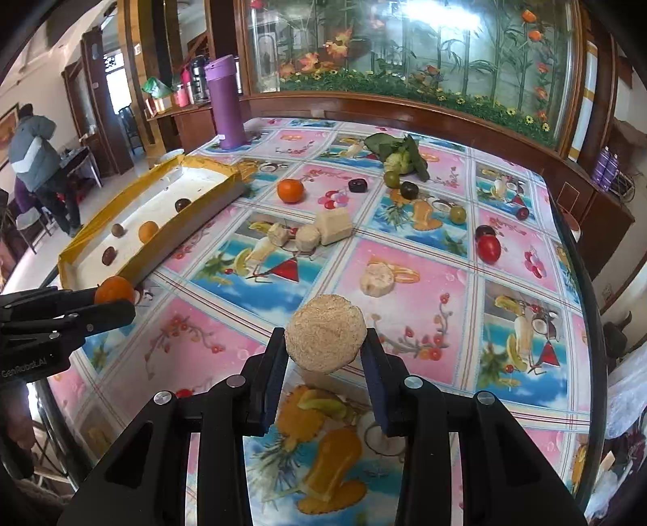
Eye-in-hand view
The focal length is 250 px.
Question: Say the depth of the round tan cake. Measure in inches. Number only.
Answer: 4.0

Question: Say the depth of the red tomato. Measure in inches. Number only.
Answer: 9.0

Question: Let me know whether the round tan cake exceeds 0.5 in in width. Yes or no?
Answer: yes

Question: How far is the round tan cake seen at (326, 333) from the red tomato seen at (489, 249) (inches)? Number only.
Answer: 8.9

